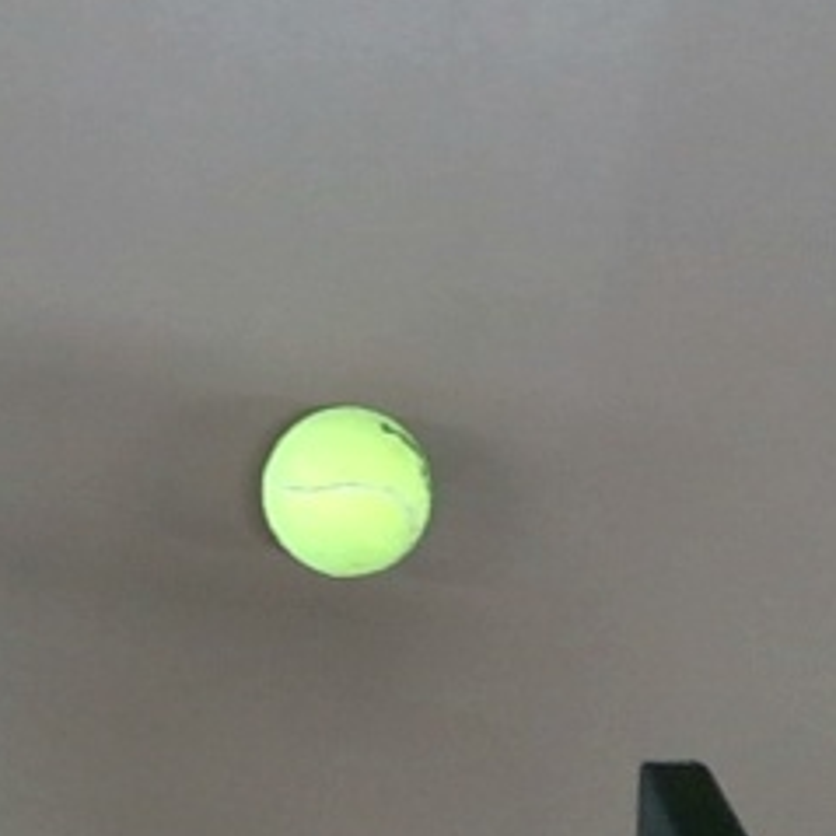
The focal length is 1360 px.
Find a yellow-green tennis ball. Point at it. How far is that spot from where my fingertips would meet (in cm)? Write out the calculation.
Where the fingertips would meet: at (244, 783), depth ≈ 16.4 cm
Yellow-green tennis ball: at (344, 473), depth ≈ 51.9 cm
Ahead = object depth − fingertip depth = 51.9 − 16.4 = 35.5 cm
Right of the fingertips ≈ 1.6 cm
Down from the fingertips ≈ 1.5 cm
Distance = √(ahead² + right² + down²) = √(35.5² + 1.6² + 1.5²) = 35.6 cm
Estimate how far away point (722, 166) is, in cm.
55.6
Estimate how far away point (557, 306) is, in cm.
56.2
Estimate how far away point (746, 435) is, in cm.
57.2
